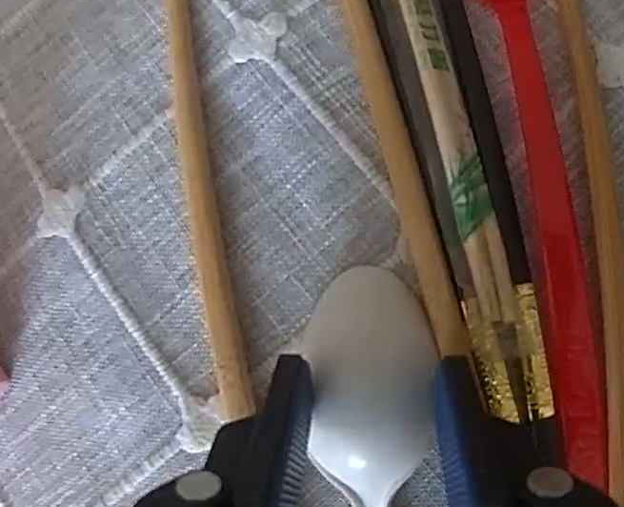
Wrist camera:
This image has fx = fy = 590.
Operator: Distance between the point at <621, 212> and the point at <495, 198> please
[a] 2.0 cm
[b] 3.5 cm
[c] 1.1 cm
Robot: [b]
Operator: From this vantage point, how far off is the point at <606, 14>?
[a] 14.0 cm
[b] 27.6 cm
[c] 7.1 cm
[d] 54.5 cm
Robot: [a]
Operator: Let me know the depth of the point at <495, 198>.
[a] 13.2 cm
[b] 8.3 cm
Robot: [a]
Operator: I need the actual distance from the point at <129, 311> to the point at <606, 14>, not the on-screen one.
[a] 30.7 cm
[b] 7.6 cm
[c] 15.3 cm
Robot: [c]
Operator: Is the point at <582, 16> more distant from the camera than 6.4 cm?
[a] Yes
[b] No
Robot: [a]
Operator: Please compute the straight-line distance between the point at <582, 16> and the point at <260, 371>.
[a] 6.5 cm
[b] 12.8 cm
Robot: [b]
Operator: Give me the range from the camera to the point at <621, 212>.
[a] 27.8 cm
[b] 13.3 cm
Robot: [b]
